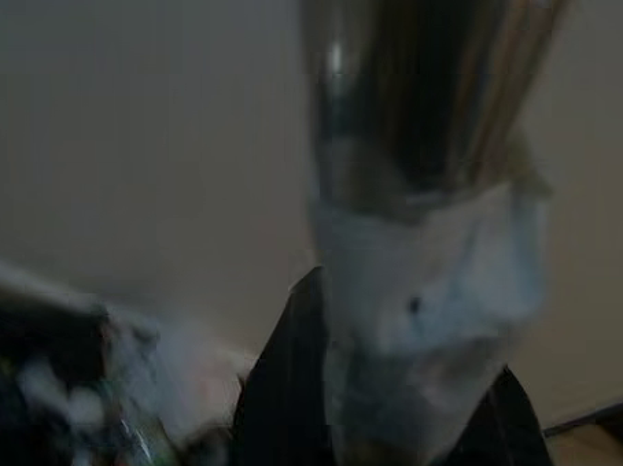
Query: From where this photo was taken, how far away is pixel x=56, y=377?
A) 812 mm
B) 1360 mm
Result: A) 812 mm
Query: Camera-to-pixel x=93, y=299 range?
A) 854 mm
B) 572 mm
Result: A) 854 mm
Query: How far is pixel x=323, y=440 from me, looking through this camera?
A) 67 mm
B) 18 mm
C) 35 mm
Result: A) 67 mm
Query: Estimate the distance from the camera to pixel x=387, y=457.
A) 27 mm
B) 69 mm
C) 109 mm
D) 43 mm
Result: B) 69 mm
